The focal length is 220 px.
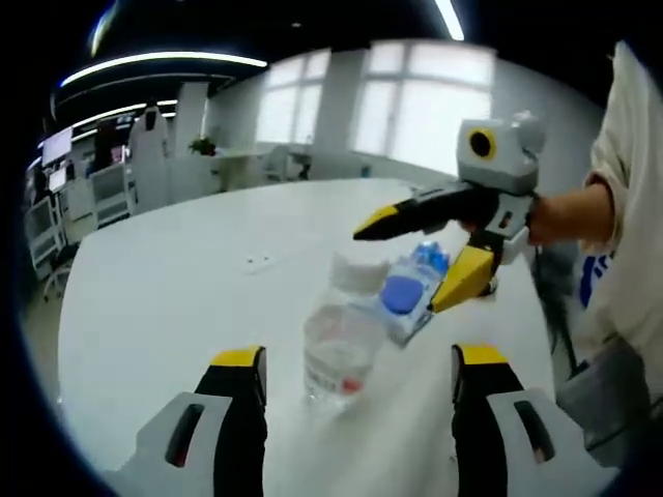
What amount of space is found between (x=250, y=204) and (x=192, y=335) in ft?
1.912

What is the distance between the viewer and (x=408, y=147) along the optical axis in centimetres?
234.1

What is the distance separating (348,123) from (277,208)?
2.531 m

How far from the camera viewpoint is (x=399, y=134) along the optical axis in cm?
233.9

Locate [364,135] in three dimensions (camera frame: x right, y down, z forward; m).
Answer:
(0.134, -1.575, 2.573)

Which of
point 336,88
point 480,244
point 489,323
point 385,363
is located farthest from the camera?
point 336,88

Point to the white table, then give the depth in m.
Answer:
[167,300], 0.255 m

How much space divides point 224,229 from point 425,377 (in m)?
0.556

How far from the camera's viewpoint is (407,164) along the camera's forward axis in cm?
241.1

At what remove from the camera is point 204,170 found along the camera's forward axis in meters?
0.951

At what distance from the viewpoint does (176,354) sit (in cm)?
18.8

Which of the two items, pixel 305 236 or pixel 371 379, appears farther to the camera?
pixel 305 236

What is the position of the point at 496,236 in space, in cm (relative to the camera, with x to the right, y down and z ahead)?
(9.8, -1.3, 12.9)

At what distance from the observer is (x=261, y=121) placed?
11.194ft

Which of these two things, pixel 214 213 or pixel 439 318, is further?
pixel 214 213

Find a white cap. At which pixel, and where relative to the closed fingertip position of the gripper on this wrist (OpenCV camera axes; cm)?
[359,273], offset (0.6, -4.1, -0.9)

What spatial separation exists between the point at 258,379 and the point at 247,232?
502 mm

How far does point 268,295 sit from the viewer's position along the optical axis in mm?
331

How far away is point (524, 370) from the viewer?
0.245 m
